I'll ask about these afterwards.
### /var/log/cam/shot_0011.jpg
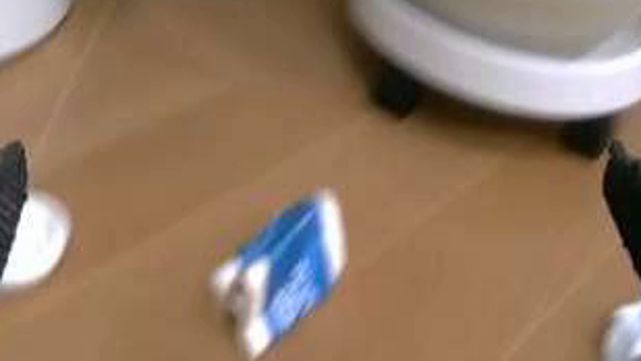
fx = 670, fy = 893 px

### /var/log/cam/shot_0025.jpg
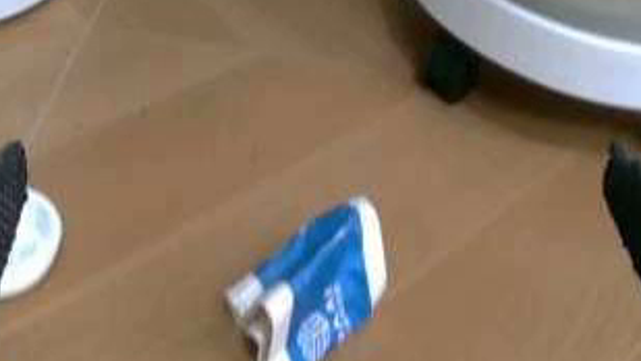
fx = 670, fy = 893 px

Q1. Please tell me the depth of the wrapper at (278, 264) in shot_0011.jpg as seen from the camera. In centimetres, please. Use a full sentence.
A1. The wrapper at (278, 264) in shot_0011.jpg appears at a camera distance of 57.3cm.

